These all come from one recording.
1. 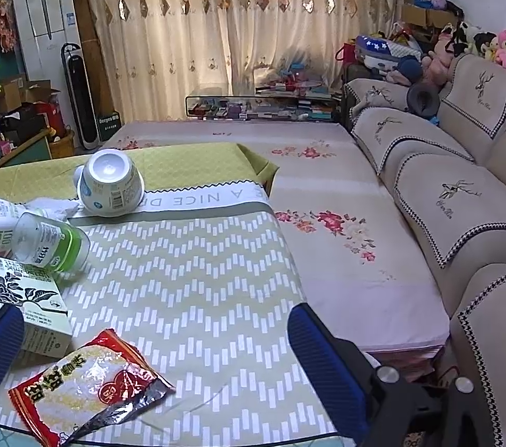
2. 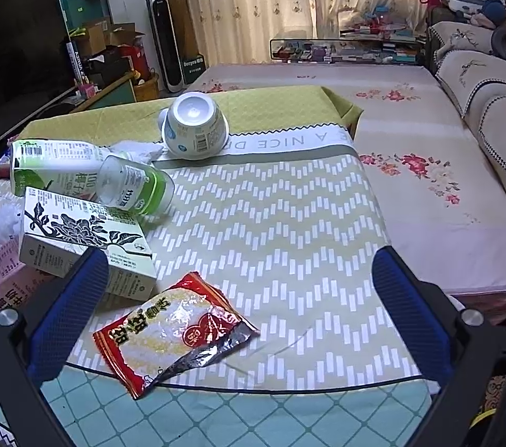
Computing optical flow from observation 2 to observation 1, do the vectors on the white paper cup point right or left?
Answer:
left
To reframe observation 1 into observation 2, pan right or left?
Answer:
left
